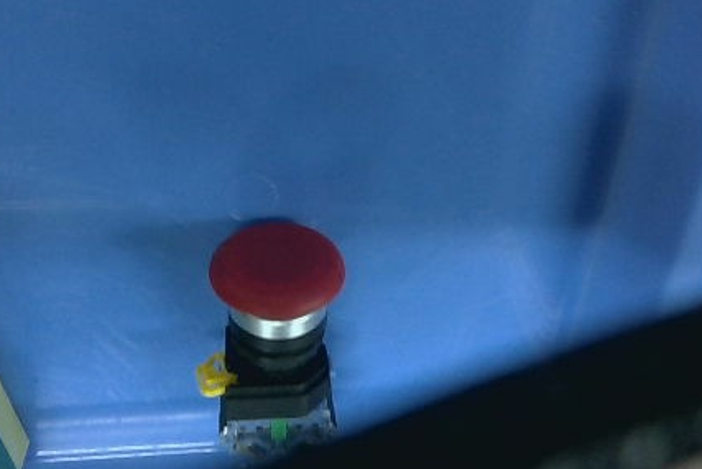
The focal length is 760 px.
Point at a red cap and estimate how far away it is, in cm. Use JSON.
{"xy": [277, 269], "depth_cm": 21.5}
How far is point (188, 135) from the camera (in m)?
0.215
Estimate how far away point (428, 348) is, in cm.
27.2
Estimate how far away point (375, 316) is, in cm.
26.1
